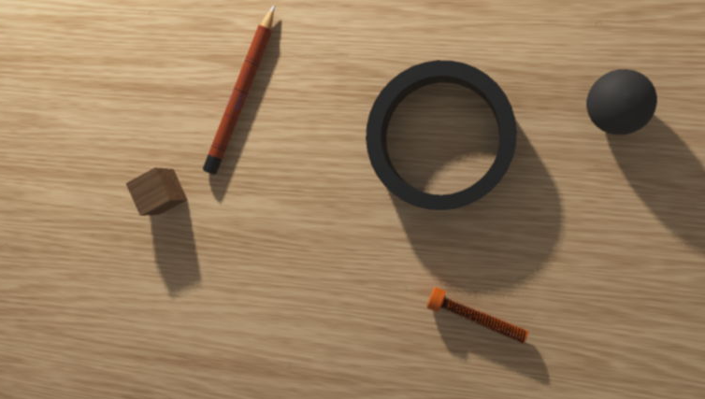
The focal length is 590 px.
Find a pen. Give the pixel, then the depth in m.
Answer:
(239, 94), 0.419 m

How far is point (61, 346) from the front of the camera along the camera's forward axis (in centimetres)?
46.2

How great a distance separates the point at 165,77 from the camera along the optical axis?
17.41 inches

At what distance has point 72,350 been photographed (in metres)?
0.460

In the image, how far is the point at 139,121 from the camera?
447 mm

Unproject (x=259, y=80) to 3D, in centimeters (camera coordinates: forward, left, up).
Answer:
(42.7, 6.7, 8.5)

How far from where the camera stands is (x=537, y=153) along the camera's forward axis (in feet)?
1.268

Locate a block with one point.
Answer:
(156, 192)

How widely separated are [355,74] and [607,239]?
0.201 meters

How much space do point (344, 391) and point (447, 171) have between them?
170mm

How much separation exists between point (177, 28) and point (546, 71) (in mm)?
265

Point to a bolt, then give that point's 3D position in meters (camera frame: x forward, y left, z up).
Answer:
(475, 316), at (0.384, -0.080, -0.076)

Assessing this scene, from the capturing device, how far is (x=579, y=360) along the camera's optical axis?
15.03 inches

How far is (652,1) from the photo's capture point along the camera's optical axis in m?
0.371

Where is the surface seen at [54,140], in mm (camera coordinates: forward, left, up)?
(462, 229, 45)

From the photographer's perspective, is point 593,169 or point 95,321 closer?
point 593,169

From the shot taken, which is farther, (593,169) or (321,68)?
(321,68)

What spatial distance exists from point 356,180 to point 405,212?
0.133ft

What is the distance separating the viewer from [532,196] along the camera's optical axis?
0.387 metres

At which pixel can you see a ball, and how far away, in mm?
(622,102), 339 mm
